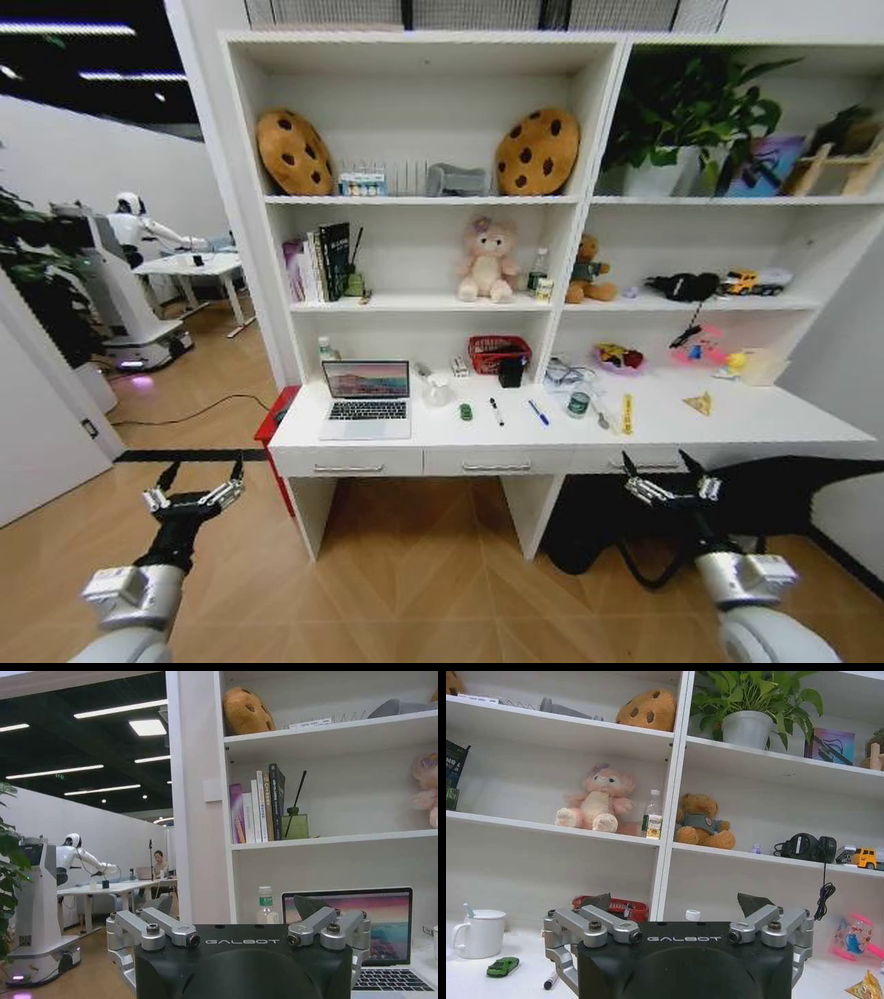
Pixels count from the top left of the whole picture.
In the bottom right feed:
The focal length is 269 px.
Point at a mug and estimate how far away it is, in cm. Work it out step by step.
Pixel: (479, 933)
Edge pixels: (474, 958), (482, 909)
Size in pixels = √((482 − 474)² + (958 − 909)²) = 50 px
Real size ≈ 11.1 cm
Depth = focal length × real size ÷ size in pixels = 269 × 11.1 ÷ 50 = 59.7 cm
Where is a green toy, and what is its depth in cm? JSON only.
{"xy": [503, 966], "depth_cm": 55.4}
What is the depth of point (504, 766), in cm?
100.5
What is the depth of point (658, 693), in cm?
94.6
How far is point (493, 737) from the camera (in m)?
1.01
